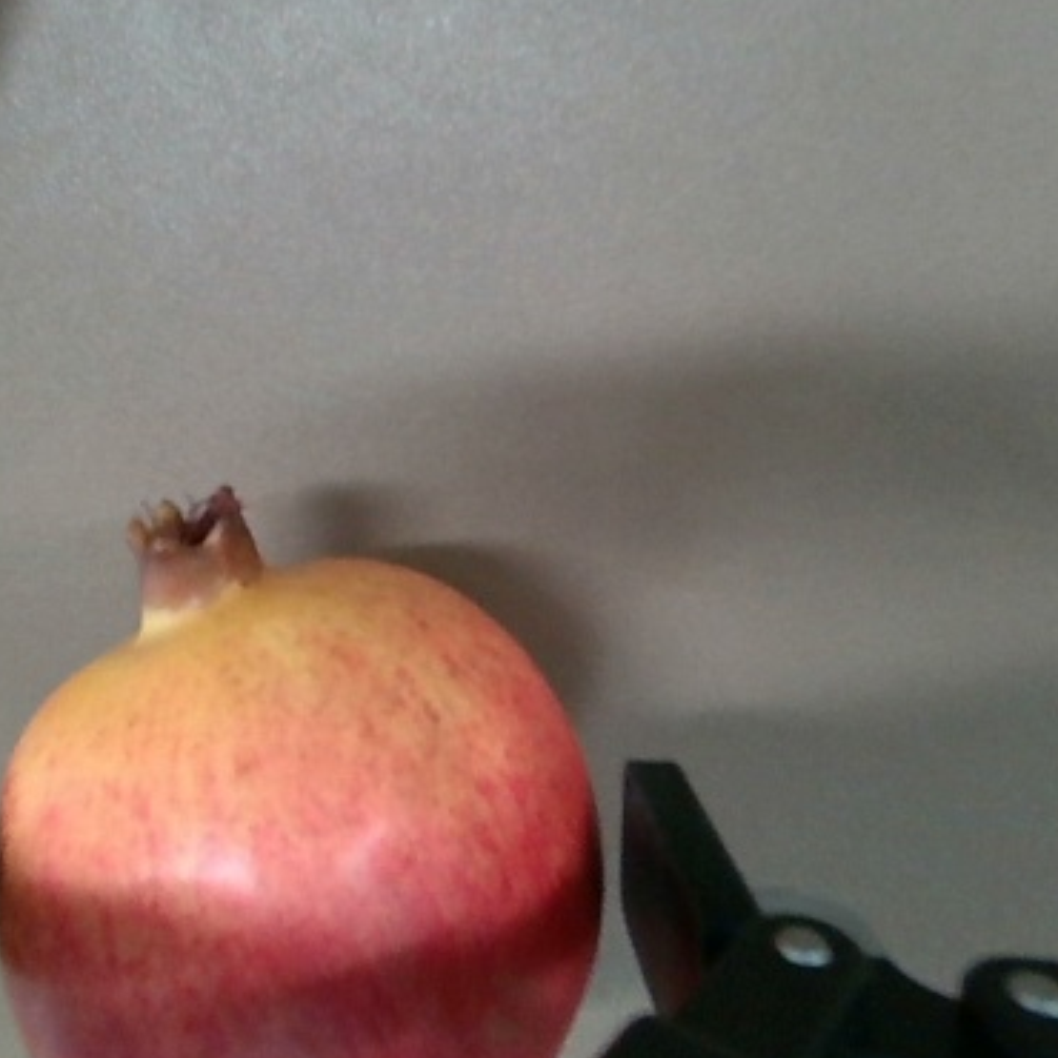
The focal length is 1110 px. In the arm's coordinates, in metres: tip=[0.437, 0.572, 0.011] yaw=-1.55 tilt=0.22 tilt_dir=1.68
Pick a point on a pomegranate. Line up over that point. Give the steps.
Pomegranate: pixel (301, 822)
Going straight down, the gripper lands at: (314, 787)
Error right in the picture ≈ 0.013 m
Error up in the picture ≈ 0.023 m, after correcting for the viewing angle (in raw pixels, the point is below the landing spot)
Picture right, in the arm's axes = (cos(yaw), sin(yaw)) = (cos(-1.55), sin(-1.55)) = (0.021, -1.000)
Picture up, in the arm's axes = (-sin(yaw), cos(yaw)) = (1.000, 0.021)
Move = error right · picture right + error up · picture up = 0.013 · (0.021, -1.000) + 0.023 · (1.000, 0.021) = (0.023, -0.013) m
New position = tip + move = (0.437, 0.572) + (0.023, -0.013) = (0.460, 0.559) m
Distance to move = √(0.023² + (-0.013)²) = 0.026 m
Lined up before moving (within 0.02 m)? 0.026 ≥ 0.02, so no
